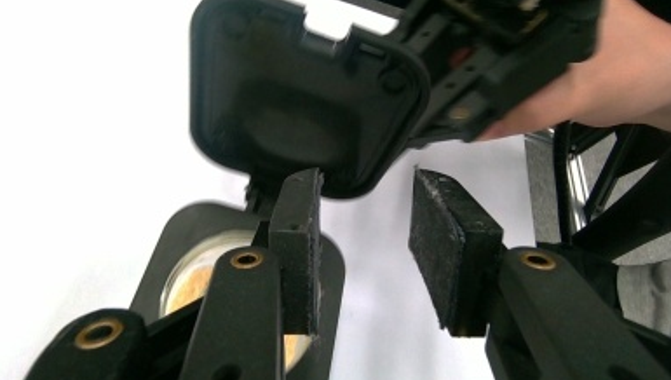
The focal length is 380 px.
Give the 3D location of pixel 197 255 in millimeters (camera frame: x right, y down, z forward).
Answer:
(-54, 25, 146)

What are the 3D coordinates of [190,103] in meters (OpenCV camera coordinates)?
(-0.050, -0.030, 0.130)

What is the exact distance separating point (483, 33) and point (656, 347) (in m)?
0.136

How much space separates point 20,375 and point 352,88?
0.203 metres

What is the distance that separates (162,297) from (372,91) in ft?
0.331

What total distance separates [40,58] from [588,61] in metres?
0.324

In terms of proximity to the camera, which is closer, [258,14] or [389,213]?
[258,14]

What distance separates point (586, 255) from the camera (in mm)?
379

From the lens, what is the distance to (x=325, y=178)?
5.85 inches

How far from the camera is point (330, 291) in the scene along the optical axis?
0.149 meters

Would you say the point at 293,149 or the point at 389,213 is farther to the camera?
the point at 389,213

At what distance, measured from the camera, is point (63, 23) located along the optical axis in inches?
10.54

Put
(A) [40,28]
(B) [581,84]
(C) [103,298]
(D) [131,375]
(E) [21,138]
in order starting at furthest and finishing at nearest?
(A) [40,28], (E) [21,138], (C) [103,298], (B) [581,84], (D) [131,375]

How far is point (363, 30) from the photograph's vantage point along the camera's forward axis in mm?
106

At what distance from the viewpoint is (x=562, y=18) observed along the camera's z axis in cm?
14.7

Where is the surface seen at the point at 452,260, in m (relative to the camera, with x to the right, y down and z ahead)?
(0.024, 0.015, 0.079)

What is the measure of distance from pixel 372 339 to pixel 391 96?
0.163m

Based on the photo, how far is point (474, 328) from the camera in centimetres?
8.2

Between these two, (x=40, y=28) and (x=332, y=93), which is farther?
(x=40, y=28)

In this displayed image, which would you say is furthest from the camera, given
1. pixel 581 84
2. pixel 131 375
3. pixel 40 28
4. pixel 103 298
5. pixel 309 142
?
pixel 40 28

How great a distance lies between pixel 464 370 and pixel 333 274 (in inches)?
5.48

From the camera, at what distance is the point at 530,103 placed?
0.172 metres

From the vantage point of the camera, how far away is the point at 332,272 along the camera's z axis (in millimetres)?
153
